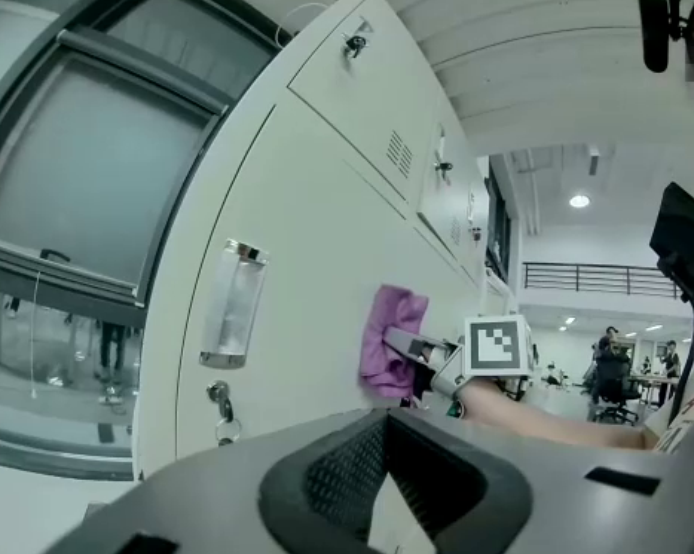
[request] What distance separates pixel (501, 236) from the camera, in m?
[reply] 4.297 meters
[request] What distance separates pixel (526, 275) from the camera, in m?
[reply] 4.801 meters
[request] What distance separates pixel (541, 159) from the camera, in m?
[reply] 3.307 meters
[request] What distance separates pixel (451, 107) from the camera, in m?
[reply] 0.545 meters
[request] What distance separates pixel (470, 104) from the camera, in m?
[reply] 1.330 meters
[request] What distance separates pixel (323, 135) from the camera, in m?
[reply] 0.253 meters
